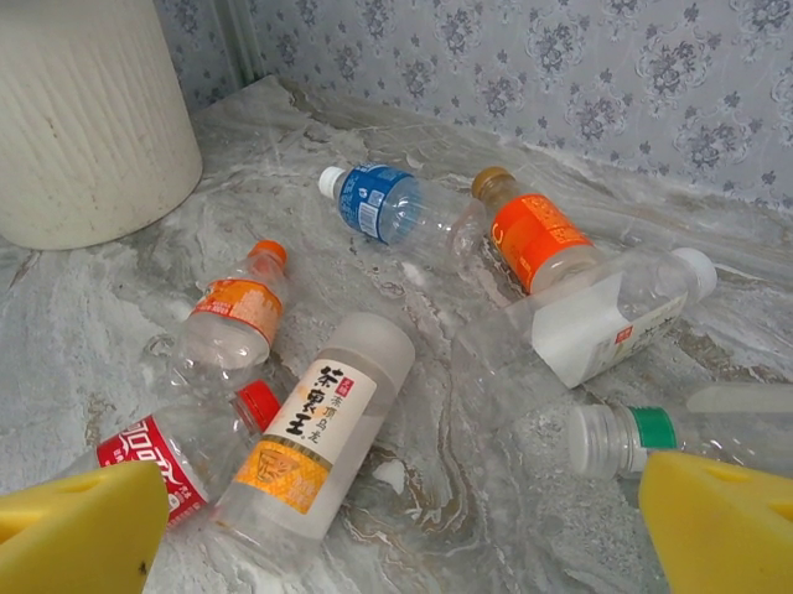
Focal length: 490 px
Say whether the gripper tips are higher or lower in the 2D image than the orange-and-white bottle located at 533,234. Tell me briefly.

In the 2D image, the gripper tips appear lower than the orange-and-white bottle located at 533,234.

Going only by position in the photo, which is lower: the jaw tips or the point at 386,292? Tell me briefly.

The jaw tips are lower in the photo.

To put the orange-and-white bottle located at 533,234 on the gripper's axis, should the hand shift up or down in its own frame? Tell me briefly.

It's down.

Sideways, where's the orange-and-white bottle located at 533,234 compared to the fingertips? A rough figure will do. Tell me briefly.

Roughly 10 centimetres to the right.

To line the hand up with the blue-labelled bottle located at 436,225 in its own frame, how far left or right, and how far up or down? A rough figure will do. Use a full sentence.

It's 3 centimetres to the right and 4 centimetres down in the gripper's frame.

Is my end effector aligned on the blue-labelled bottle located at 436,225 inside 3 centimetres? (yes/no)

No

